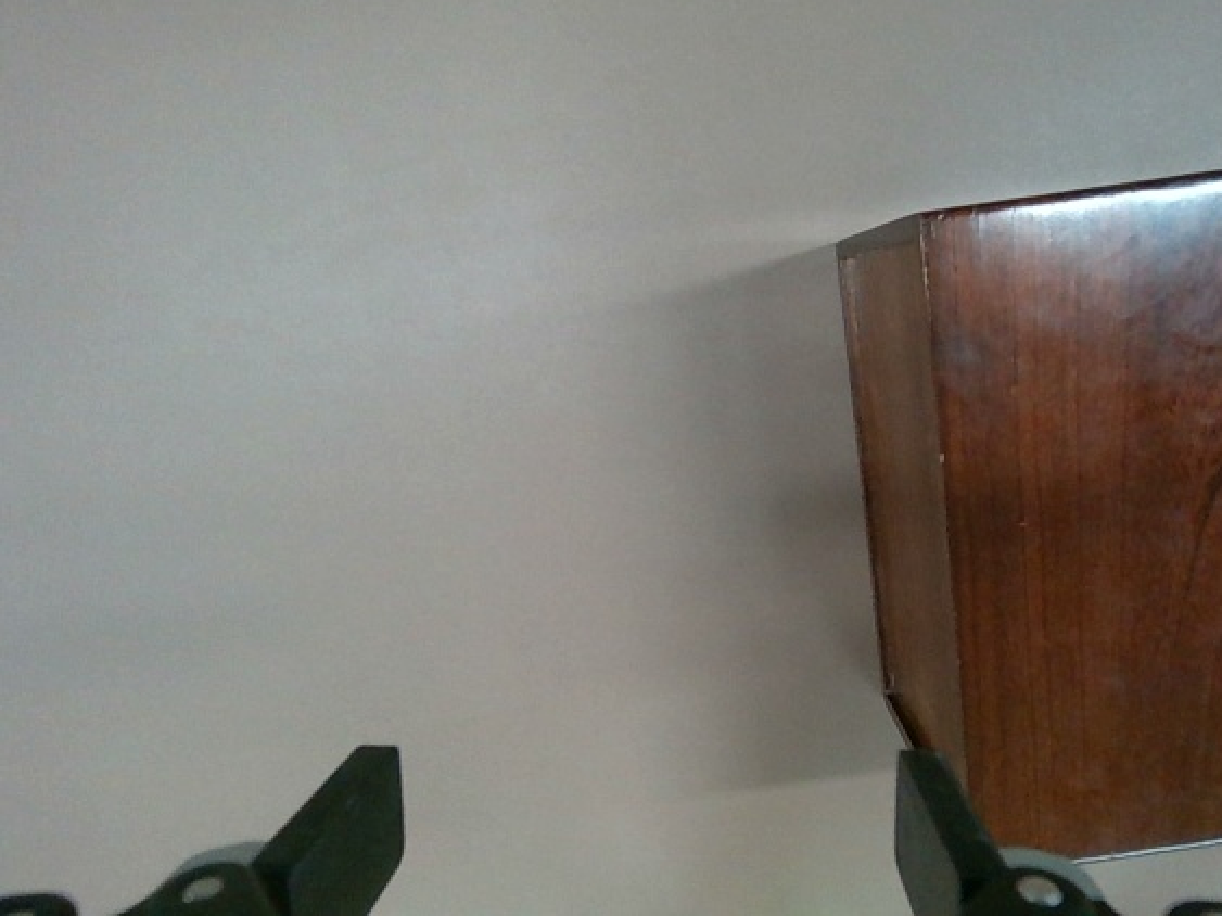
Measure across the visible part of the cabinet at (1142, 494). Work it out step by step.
Real size: about 33.6 cm
Edge pixels: (1110, 190), (1180, 840)
Apparent size = sqrt((1180 - 1110)^2 + (840 - 190)^2) = 654 px
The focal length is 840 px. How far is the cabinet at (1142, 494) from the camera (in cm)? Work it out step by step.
Depth = focal length * real size / apparent size = 840 * 33.6 / 654 = 43.2 cm
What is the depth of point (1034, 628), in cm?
41.8
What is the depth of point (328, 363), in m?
0.595
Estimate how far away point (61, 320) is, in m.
0.585
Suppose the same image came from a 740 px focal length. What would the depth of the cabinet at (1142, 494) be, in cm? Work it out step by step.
Depth = focal length * real size / apparent size = 740 * 33.6 / 654 = 38.0 cm
